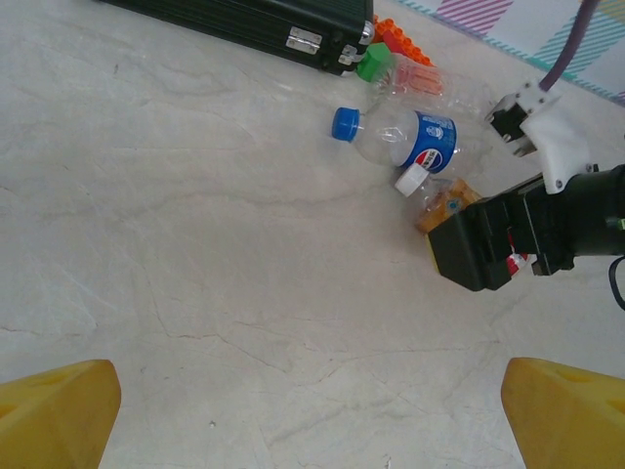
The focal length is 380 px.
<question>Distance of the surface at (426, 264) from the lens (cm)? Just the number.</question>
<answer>37</answer>
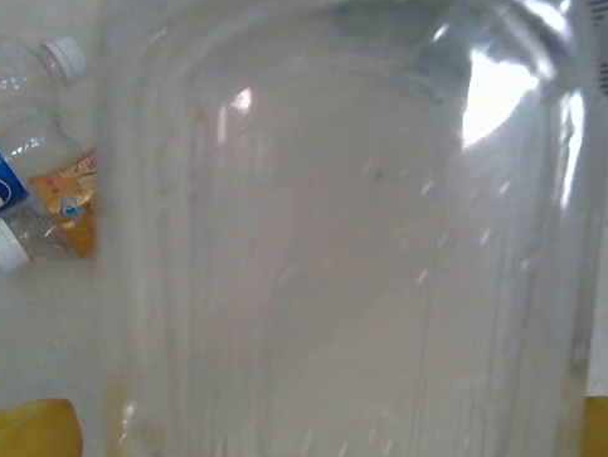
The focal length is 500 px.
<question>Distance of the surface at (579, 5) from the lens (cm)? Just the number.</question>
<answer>60</answer>
